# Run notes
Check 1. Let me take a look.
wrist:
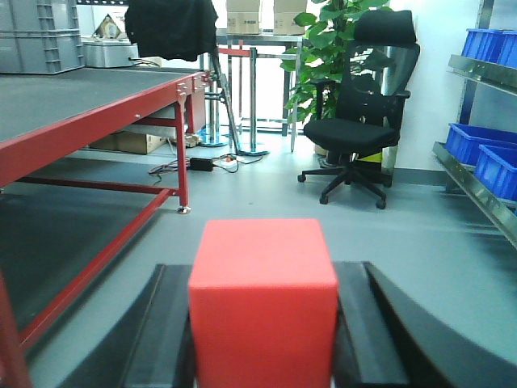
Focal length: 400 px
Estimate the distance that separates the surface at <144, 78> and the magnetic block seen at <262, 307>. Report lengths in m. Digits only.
2.20
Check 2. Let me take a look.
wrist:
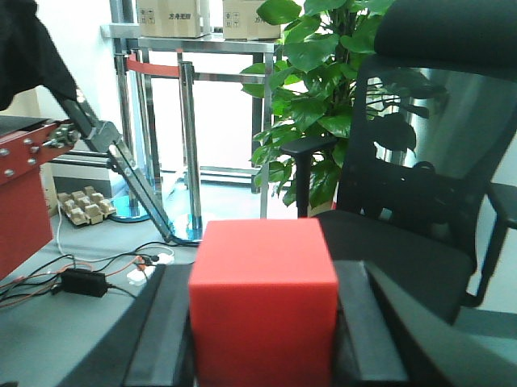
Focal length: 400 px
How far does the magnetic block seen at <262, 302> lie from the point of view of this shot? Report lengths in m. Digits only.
0.08
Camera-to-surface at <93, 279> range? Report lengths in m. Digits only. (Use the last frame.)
1.58
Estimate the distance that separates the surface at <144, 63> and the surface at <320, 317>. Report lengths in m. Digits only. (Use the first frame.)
2.85
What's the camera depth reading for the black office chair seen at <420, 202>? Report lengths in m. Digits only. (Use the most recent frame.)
1.23
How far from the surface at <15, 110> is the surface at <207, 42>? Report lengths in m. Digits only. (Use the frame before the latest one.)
1.27
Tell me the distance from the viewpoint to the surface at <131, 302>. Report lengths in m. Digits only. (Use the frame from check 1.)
1.62
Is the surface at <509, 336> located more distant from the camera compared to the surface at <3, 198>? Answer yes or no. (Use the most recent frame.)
Yes.
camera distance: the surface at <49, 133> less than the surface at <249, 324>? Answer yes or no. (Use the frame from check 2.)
No.
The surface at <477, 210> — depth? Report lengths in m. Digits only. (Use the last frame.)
1.12
